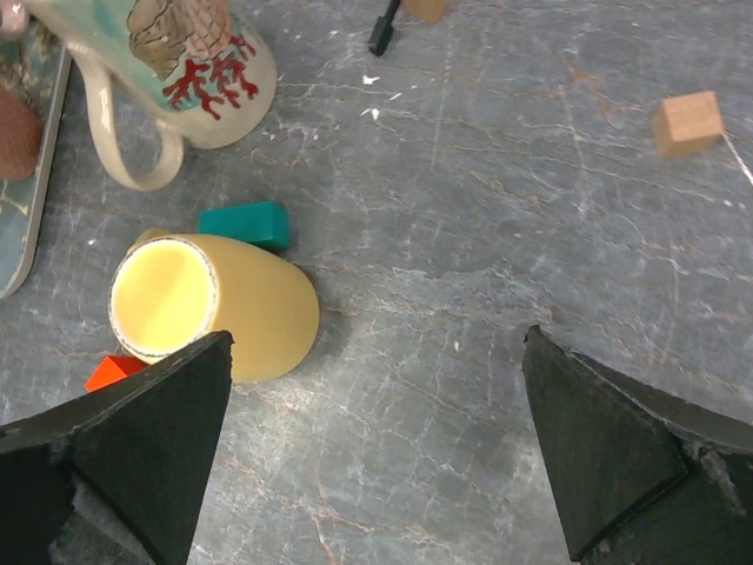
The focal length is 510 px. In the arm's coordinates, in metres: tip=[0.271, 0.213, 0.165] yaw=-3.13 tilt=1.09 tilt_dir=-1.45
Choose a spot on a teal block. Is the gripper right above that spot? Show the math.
Teal block: pixel (251, 223)
Spot straight below the gripper: (433, 362)
Offset right in the picture ≈ -0.106 m
Offset up in the picture ≈ 0.084 m
Picture right, in the arm's axes = (cos(yaw), sin(yaw)) = (cos(-3.13), sin(-3.13)) = (-1.000, -0.012)
Picture up, in the arm's axes = (-sin(yaw), cos(yaw)) = (0.012, -1.000)
Move = offset right · picture right + offset up · picture up = -0.106 · (-1.000, -0.012) + 0.084 · (0.012, -1.000) = (0.107, -0.083) m
New position = tip + move = (0.271, 0.213) + (0.107, -0.083) = (0.378, 0.130) m
Length of the move = √(0.107² + (-0.083)²) = 0.135 m
Lined up (within 0.02 m)? 0.135 ≥ 0.02, so no
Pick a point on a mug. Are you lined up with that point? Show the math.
Mug: pixel (199, 283)
Spot straight below the gripper: (433, 362)
Offset right in the picture ≈ -0.092 m
Offset up in the picture ≈ 0.031 m
Picture right, in the arm's axes = (cos(yaw), sin(yaw)) = (cos(-3.13), sin(-3.13)) = (-1.000, -0.012)
Picture up, in the arm's axes = (-sin(yaw), cos(yaw)) = (0.012, -1.000)
Move = offset right · picture right + offset up · picture up = -0.092 · (-1.000, -0.012) + 0.031 · (0.012, -1.000) = (0.092, -0.030) m
New position = tip + move = (0.271, 0.213) + (0.092, -0.030) = (0.363, 0.183) m
Length of the move = √(0.092² + (-0.030)²) = 0.097 m
Lined up (within 0.02 m)? 0.097 ≥ 0.02, so no
